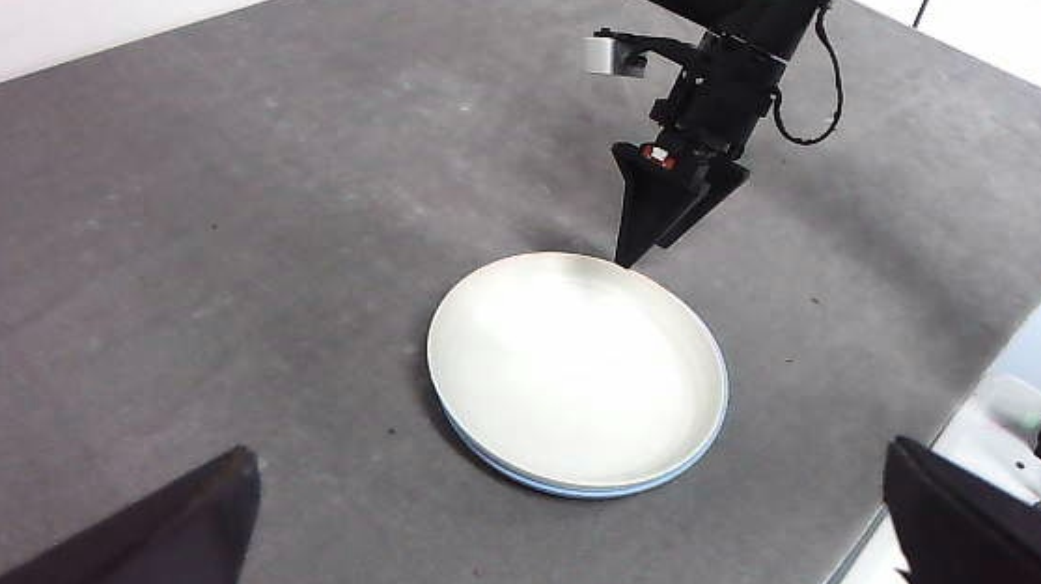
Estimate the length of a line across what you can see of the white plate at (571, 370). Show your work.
True size ≈ 20.7 cm
Edge pixels: (431, 319), (718, 434)
Size in pixels = √((718 - 431)² + (434 - 319)²) = 309 px
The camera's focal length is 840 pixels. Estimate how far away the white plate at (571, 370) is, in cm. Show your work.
Depth = focal length × true size / size in pixels = 840 × 20.7 / 309 = 56.3 cm
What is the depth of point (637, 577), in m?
0.498
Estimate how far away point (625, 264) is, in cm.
60.7
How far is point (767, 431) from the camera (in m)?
0.586
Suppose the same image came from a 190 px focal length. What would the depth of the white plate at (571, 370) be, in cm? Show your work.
Depth = focal length × true size / size in pixels = 190 × 20.7 / 309 = 12.7 cm
